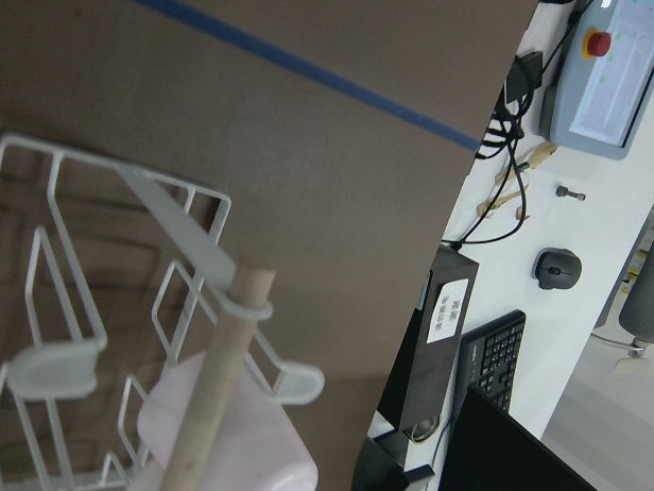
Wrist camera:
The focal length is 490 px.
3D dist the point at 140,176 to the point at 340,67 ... 6in.
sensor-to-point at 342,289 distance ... 17in.
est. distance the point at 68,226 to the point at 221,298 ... 7in.
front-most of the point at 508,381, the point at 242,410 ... The point at 242,410.
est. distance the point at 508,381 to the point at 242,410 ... 28in.
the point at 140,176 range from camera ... 11in.
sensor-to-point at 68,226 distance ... 11in.
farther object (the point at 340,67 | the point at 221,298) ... The point at 340,67.
